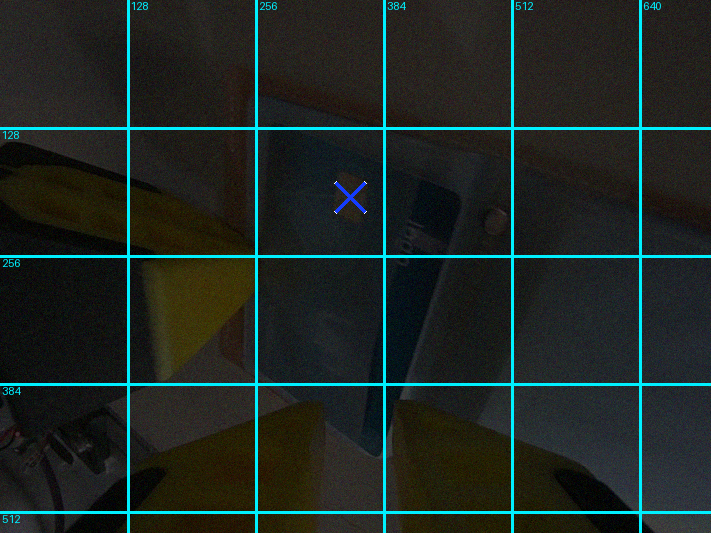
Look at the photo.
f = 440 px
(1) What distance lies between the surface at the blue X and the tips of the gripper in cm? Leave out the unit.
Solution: 5.3
